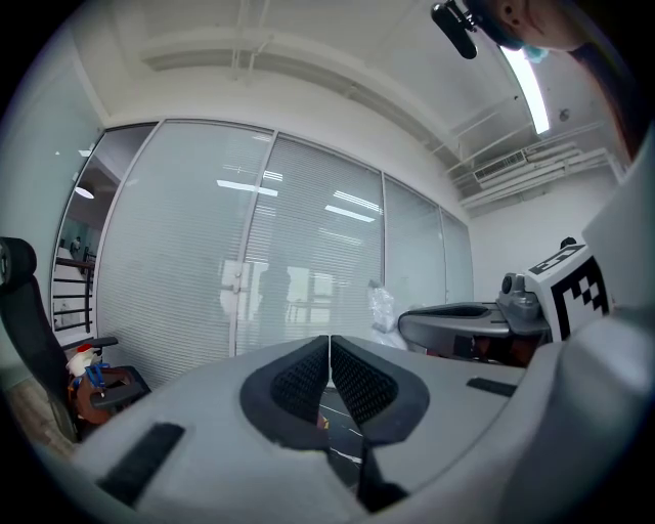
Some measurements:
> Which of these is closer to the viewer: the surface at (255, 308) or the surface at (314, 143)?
the surface at (255, 308)
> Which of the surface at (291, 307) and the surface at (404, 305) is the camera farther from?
the surface at (404, 305)
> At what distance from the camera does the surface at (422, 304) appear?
53.9 in
